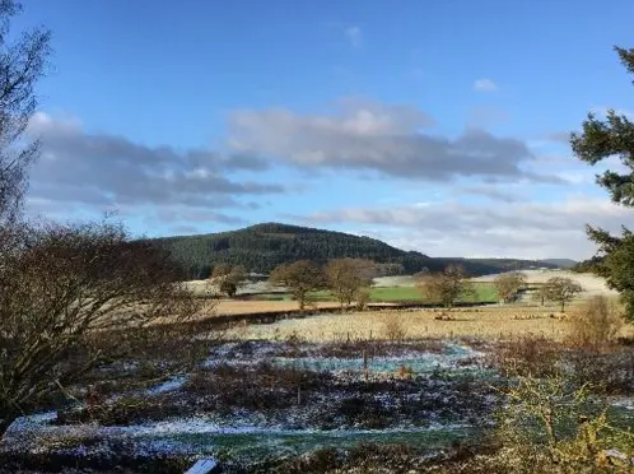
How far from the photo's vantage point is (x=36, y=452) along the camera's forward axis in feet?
48.1

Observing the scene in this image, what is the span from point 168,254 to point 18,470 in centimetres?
530

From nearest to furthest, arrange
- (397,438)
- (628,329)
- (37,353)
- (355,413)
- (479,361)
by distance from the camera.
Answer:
(37,353) → (397,438) → (355,413) → (479,361) → (628,329)

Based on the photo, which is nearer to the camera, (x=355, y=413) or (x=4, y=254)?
(x=4, y=254)

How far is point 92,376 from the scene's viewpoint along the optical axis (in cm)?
1210

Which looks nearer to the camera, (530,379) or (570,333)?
(530,379)

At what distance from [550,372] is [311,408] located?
8041 mm

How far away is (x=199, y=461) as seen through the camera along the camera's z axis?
1471 cm

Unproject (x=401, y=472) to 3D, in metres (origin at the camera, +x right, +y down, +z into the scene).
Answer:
(1.69, 4.70, 13.69)

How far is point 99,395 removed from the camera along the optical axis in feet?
63.8

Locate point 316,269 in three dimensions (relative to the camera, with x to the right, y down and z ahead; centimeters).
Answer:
(-9, 346, 7300)

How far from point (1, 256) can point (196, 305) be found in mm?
3598

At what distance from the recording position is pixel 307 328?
159 ft

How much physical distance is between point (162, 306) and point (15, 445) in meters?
6.43

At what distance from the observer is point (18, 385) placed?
10.9m

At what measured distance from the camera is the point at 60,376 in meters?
11.0

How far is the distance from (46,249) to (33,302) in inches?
35.8

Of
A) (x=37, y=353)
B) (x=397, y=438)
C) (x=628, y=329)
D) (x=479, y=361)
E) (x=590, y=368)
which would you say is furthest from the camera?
(x=628, y=329)

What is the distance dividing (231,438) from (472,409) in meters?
7.43

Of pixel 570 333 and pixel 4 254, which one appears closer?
pixel 4 254

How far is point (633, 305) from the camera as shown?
17.7 m

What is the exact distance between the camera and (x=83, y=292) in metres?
11.1

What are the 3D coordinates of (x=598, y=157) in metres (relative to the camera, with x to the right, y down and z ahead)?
(7.38, -2.08, 18.49)
